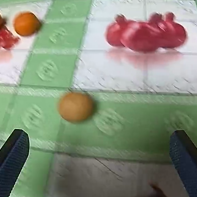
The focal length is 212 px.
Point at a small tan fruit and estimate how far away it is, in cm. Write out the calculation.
Position in the image: (75, 107)
Edge pixels: (76, 91), (76, 122)
Span in pixels = 122 - 91 = 31 px
Actual span ≈ 2.5 cm
Depth = focal length * actual span / span in pixels = 212 * 2.5 / 31 = 17.1 cm
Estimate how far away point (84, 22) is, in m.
0.25
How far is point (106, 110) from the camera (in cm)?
17.7
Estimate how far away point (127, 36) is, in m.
0.22
